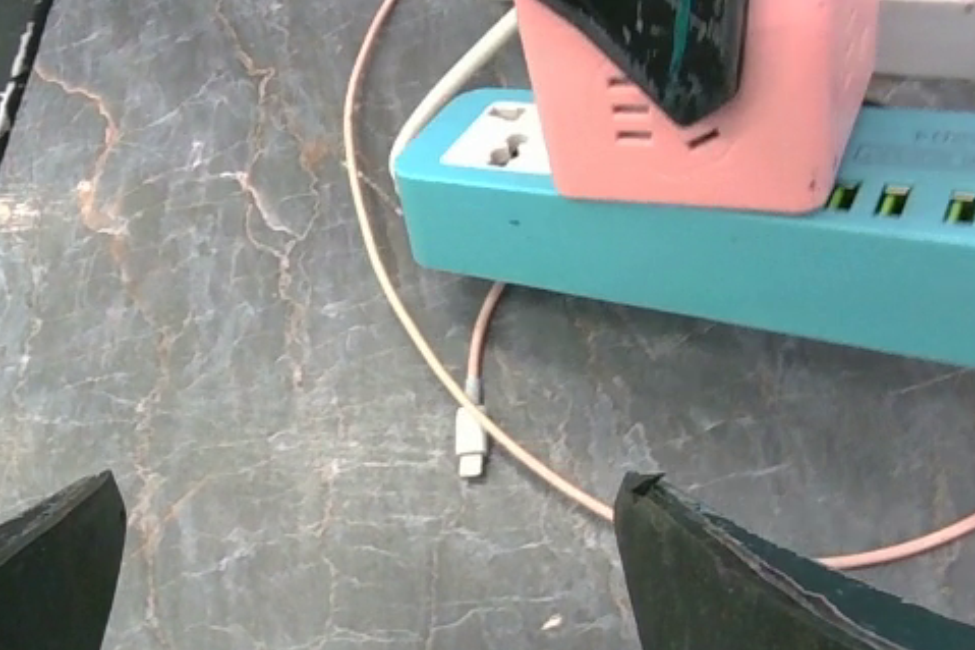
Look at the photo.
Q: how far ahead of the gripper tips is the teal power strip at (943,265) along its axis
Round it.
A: Roughly 4cm
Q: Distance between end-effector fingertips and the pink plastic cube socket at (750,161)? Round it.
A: Roughly 10cm
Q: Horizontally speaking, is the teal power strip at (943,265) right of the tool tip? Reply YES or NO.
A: YES
